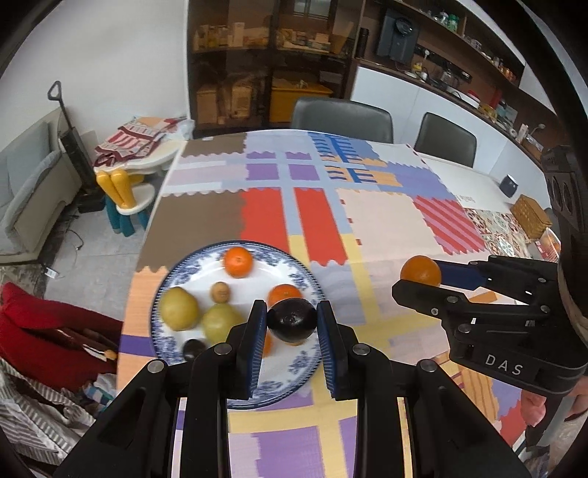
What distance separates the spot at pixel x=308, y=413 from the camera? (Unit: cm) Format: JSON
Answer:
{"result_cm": 20.0}
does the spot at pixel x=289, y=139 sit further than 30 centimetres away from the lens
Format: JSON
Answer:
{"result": true}
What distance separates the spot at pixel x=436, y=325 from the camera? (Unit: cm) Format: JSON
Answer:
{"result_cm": 27.7}
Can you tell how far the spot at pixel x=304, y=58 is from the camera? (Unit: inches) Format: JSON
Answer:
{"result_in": 38.0}
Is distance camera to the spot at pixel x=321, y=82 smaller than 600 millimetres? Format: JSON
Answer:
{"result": false}
